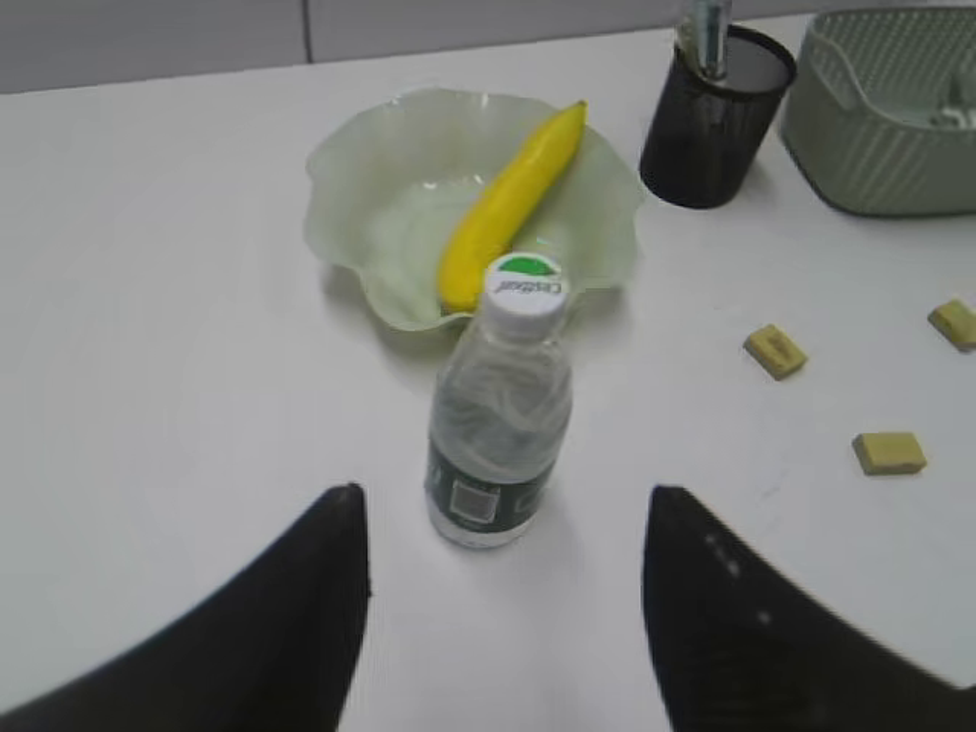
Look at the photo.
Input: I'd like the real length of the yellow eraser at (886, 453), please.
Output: 3.5 cm
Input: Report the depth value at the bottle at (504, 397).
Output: 28.9 cm
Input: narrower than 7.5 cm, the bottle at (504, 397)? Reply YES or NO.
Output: YES
